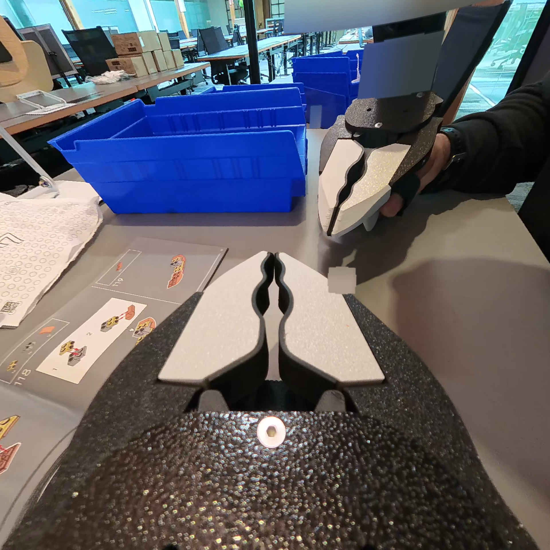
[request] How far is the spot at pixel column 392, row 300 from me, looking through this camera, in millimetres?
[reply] Around 208 mm
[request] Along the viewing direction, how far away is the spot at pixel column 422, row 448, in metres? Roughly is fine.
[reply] Around 0.05 m
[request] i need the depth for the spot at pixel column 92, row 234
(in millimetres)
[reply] Around 301 mm
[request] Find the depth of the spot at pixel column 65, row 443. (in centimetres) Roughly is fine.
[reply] Around 12 cm
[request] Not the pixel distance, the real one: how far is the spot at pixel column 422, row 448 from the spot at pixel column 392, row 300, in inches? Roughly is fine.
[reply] Around 7 in
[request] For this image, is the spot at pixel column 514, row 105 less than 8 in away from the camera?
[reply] No
